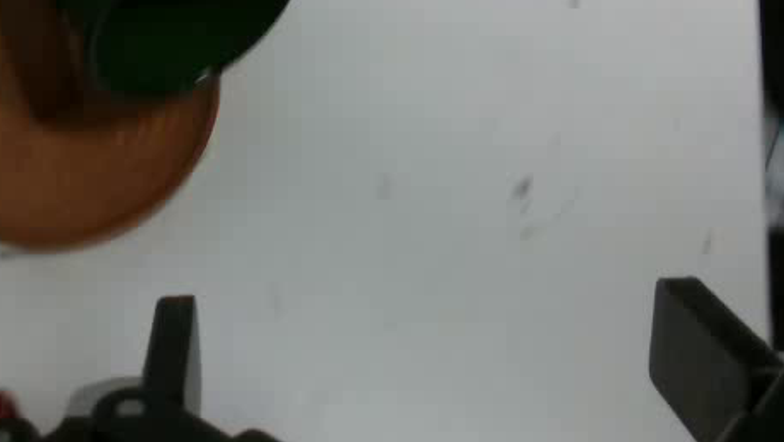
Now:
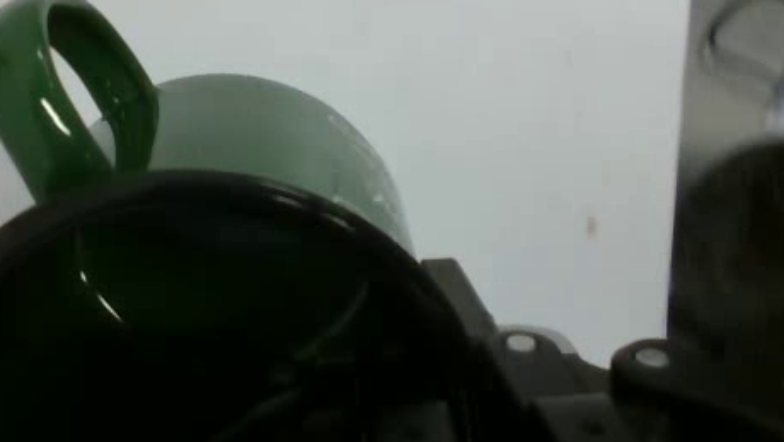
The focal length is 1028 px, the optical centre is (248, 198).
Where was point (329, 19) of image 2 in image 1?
[501, 113]
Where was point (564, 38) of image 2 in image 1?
[677, 128]
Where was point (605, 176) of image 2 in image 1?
[718, 228]
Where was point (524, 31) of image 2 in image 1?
[646, 123]
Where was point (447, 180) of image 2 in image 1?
[602, 230]
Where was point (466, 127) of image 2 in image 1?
[611, 191]
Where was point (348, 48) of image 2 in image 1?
[517, 134]
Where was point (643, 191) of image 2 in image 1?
[747, 239]
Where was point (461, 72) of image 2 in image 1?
[603, 152]
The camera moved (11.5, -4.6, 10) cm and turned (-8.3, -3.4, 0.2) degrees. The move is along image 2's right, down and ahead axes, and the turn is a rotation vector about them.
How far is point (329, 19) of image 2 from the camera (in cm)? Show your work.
In image 1: (501, 113)
Lens distortion: small
Without the rotation = (501, 113) rotated by (8.3, 3.4, -0.2) degrees = (573, -44)
Disparity in x = 573 − 329 = 244 px
Pixels from centre = 573 − 248 = 325 px
Depth = (focal length × move right − pixels from centre × move ahead) / disparity = (1028 × 11.5 − 325 × 10) / 244 = (11822 − 3250) / 244 = 8572 / 244 = 35.1 cm
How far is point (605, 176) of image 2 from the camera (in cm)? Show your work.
In image 1: (718, 228)
Lens distortion: small
Without the rotation = (718, 228) rotated by (8.3, 3.4, -0.2) degrees = (797, 75)
Disparity in x = 797 − 605 = 192 px
Pixels from centre = 797 − 248 = 549 px
Depth = (focal length × move right − pixels from centre × move ahead) / disparity = (1028 × 11.5 − 549 × 10) / 192 = (11822 − 5490) / 192 = 6332 / 192 = 33.0 cm
